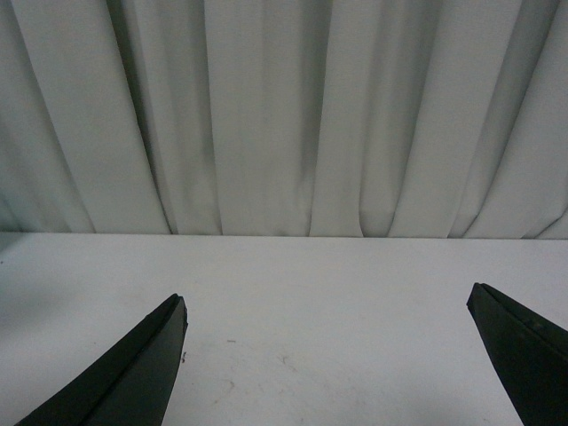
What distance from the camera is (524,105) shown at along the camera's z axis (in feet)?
1.461

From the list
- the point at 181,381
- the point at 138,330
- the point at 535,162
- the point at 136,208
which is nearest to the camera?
the point at 138,330

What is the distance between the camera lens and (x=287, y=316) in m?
0.450

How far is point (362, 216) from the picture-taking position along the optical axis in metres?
0.573

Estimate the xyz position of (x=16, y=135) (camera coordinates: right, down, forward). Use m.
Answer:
(-0.393, -0.120, 0.513)

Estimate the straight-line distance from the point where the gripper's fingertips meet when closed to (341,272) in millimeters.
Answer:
432

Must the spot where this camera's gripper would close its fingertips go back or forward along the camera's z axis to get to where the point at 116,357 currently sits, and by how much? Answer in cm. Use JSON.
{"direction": "back", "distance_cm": 2.4}

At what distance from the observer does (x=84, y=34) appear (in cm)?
42.0

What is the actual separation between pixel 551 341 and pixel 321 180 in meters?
0.457

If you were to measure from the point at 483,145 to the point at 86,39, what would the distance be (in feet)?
1.746

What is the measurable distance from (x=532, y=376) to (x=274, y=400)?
1.043ft

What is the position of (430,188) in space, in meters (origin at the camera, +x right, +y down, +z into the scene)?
(0.215, -0.042, 0.518)

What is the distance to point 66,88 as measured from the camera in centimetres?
45.6

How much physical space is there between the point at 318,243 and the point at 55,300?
39.1cm

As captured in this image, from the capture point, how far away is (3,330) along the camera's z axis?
43.7 cm

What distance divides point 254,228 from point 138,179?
19.8 centimetres

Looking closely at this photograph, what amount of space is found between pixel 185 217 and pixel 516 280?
0.513 m

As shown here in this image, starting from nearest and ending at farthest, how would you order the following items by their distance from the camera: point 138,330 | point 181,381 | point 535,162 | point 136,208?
point 138,330 < point 181,381 < point 535,162 < point 136,208

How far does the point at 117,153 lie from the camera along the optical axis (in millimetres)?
515

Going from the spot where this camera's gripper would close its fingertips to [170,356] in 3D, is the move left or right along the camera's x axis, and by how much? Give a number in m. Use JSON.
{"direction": "left", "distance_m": 0.037}

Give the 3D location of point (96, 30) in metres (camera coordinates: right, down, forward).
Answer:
(-0.225, -0.223, 0.418)

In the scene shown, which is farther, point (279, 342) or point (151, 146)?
point (151, 146)

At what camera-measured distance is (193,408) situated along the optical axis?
0.344 meters

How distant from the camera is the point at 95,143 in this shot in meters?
0.506

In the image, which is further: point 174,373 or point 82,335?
point 82,335

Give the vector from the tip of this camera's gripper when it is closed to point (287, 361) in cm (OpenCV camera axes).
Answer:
(-0.5, 13.7, 29.0)

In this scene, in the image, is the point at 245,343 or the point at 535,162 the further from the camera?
the point at 535,162
